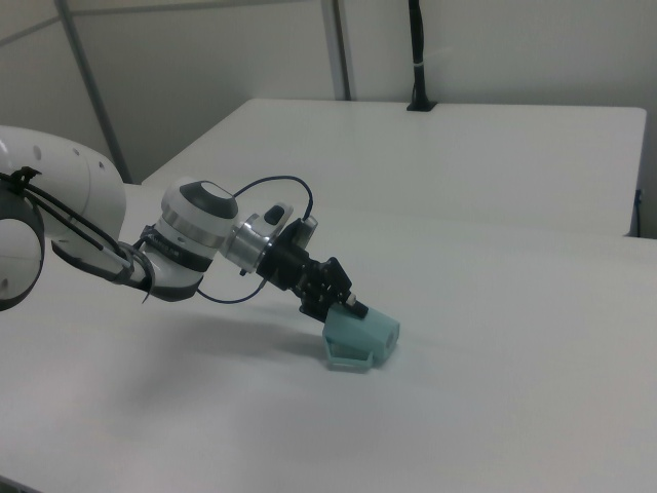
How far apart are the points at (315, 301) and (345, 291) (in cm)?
5.9
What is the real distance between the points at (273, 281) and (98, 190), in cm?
36.6
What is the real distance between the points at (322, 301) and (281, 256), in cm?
9.9
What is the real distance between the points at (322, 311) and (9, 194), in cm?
55.3
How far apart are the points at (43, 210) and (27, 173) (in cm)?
4.1
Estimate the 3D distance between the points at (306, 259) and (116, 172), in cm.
34.9
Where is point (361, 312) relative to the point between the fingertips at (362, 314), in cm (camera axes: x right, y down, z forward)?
-0.2, -0.5, -1.2
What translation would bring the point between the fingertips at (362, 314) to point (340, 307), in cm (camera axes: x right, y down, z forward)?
-3.6, -1.1, 0.2
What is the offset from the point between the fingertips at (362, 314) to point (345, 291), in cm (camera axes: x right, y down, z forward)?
-2.8, -3.9, -2.8
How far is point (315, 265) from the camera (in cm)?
96.2
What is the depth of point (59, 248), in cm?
73.5
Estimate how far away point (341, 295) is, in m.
0.96
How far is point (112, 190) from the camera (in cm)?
68.8
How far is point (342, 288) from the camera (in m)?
0.96
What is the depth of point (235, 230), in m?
0.96
